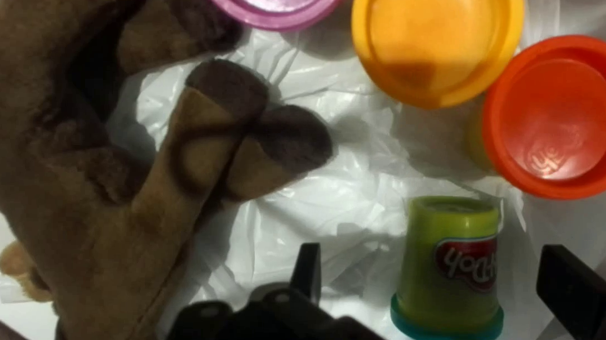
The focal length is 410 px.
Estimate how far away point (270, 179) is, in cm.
17.2
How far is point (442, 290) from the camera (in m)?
0.164
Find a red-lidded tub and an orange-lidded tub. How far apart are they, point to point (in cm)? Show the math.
Red-lidded tub: pixel (558, 120), depth ≈ 13.2 cm
Orange-lidded tub: pixel (436, 46), depth ≈ 12.6 cm
Offset in the image plane ≈ 4.6 cm
Depth offset = 13.2 − 12.6 = 0.6 cm
Total distance = √(offset in the image plane² + depth offset²) = √(4.6² + 0.6²) = 4.6 cm
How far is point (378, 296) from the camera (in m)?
0.208
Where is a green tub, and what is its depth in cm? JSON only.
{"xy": [452, 267], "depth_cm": 16.2}
